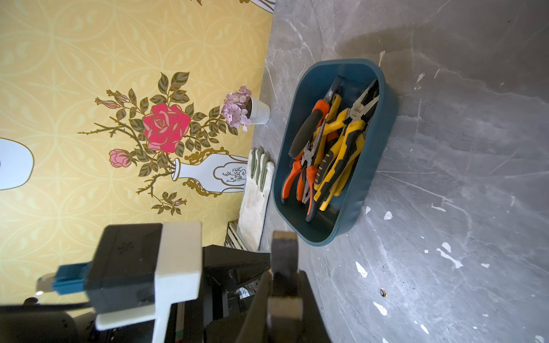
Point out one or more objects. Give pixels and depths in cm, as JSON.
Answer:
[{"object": "work glove", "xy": [256, 189], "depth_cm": 54.1}, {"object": "teal storage box", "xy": [377, 142], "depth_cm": 24.3}]

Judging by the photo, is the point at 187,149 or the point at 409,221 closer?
the point at 409,221

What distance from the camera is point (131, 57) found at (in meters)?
0.448

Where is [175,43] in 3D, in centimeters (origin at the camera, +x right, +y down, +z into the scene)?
(-26.1, -30.2, 48.2)

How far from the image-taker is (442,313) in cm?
21.2

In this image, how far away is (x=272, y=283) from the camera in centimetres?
7.0

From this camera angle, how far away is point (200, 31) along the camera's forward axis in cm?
50.1

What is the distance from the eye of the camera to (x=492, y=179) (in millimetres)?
188

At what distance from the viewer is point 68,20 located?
38.6cm

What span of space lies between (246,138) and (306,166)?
36.6cm

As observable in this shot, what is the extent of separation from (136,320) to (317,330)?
83 millimetres

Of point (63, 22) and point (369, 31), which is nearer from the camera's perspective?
point (369, 31)

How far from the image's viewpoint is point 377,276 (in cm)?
27.1

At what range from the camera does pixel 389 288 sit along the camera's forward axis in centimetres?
25.8

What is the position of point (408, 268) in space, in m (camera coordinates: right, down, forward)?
(0.160, 0.111, 0.241)

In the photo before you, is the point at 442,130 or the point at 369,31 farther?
the point at 369,31

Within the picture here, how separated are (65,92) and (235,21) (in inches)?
16.67

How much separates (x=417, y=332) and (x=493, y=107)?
9.68 inches
